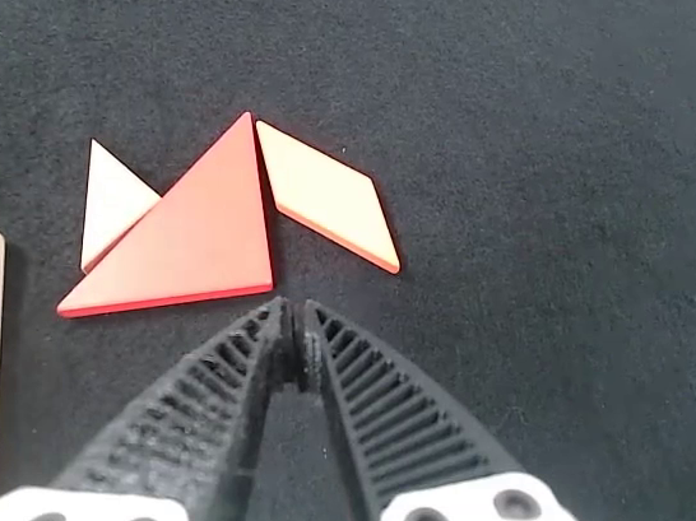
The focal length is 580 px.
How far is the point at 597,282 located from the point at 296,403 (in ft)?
0.370

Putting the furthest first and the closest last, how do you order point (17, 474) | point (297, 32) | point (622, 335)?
point (297, 32)
point (622, 335)
point (17, 474)

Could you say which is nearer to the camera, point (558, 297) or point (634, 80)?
point (558, 297)

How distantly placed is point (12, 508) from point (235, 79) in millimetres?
182

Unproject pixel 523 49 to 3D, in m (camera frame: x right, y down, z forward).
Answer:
(0.072, -0.087, 0.238)

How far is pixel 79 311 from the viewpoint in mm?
188

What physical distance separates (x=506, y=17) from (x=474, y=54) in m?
0.024

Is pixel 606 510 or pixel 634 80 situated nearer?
pixel 606 510

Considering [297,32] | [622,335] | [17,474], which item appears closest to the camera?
[17,474]

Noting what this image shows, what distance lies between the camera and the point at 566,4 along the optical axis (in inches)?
9.72

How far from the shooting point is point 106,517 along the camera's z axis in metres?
0.076

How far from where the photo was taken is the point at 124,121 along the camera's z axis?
21.8 cm

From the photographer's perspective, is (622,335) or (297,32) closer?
(622,335)

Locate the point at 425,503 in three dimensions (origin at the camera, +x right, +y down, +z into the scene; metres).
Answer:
(0.010, 0.033, 0.080)

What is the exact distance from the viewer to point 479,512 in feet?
0.262

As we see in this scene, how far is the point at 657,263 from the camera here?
0.210 meters

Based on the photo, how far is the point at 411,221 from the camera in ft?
0.690

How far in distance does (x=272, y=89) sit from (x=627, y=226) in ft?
0.471

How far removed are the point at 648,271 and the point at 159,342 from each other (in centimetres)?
17.1

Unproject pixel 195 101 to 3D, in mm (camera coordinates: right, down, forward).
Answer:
(-59, -62, 222)

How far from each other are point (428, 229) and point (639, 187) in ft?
0.270

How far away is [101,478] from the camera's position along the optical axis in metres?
0.084

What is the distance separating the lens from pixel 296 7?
23.9 cm
